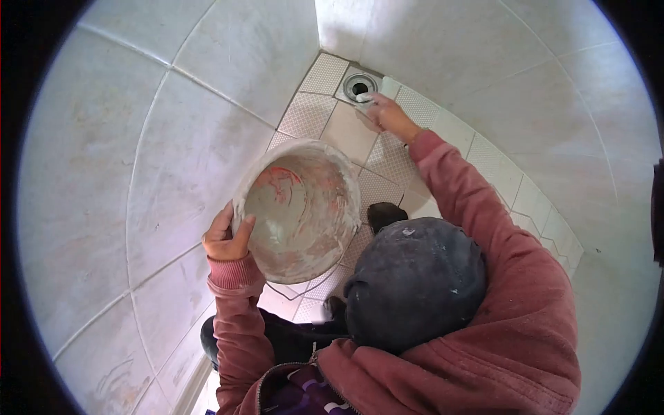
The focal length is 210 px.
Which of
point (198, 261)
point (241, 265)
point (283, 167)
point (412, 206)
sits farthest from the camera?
point (412, 206)

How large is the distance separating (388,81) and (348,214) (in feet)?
1.184

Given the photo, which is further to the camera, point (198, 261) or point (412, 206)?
point (412, 206)

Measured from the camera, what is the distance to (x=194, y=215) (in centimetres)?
28.2

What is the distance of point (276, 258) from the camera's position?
15.63 inches

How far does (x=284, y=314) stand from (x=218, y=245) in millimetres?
418

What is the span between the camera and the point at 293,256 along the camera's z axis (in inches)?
16.61

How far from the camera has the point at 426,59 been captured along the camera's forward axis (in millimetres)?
315

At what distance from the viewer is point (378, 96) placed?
37.5 cm

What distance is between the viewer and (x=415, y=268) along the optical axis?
137 mm

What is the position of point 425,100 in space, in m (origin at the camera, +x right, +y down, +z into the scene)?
(0.218, -0.296, 0.475)

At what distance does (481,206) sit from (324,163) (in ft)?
0.928

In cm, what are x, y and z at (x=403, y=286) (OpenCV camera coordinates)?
(4.2, 5.1, 13.5)

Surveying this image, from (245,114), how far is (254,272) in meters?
0.254

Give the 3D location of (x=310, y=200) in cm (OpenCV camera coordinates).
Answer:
(-7.7, -3.0, 51.2)

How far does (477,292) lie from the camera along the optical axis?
130mm

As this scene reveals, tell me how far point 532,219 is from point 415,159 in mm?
610

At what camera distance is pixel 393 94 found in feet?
1.556

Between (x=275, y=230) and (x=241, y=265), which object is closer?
(x=241, y=265)

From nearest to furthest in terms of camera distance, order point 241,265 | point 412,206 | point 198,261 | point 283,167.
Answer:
point 241,265 → point 198,261 → point 283,167 → point 412,206

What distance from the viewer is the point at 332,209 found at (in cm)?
45.6

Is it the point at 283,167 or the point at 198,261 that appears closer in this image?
the point at 198,261

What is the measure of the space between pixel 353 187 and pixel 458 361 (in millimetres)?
345
